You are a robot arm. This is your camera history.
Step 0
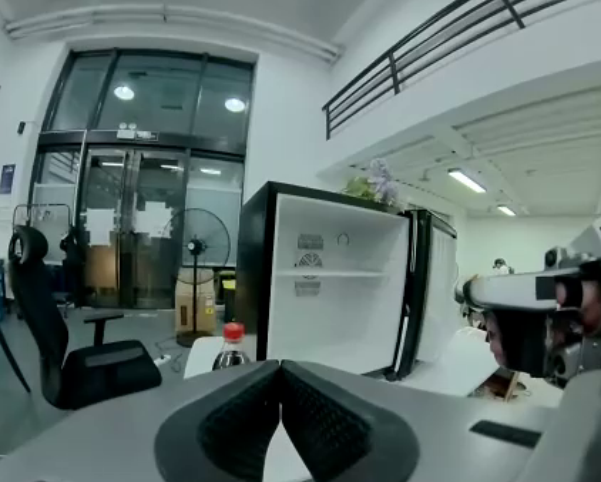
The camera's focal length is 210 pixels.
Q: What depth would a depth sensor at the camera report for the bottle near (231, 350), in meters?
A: 0.27
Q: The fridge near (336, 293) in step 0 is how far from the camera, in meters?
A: 0.71
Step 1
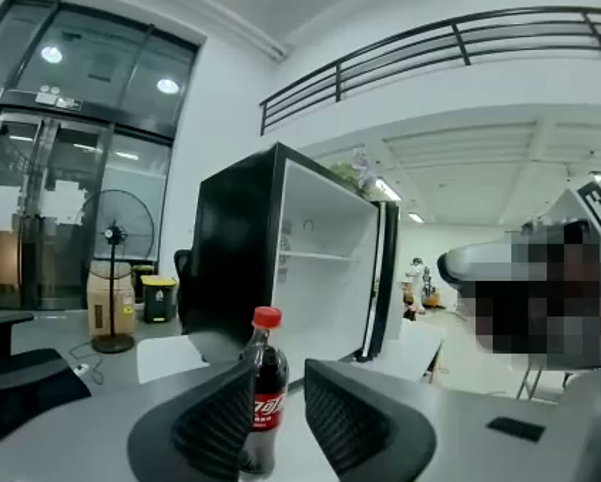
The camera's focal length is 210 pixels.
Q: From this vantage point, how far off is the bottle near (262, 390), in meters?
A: 0.18
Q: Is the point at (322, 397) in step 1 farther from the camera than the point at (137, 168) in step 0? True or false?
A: false
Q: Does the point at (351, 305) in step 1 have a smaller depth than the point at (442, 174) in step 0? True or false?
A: true
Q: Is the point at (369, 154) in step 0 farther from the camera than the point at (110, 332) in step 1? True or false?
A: true
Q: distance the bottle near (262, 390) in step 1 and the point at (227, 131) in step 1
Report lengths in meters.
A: 3.64
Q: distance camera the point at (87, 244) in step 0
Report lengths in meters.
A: 2.27
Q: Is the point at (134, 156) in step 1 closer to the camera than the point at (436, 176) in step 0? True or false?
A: true
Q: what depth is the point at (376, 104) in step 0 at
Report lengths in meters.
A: 2.52
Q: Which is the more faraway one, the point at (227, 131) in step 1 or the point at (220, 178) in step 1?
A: point at (227, 131) in step 1
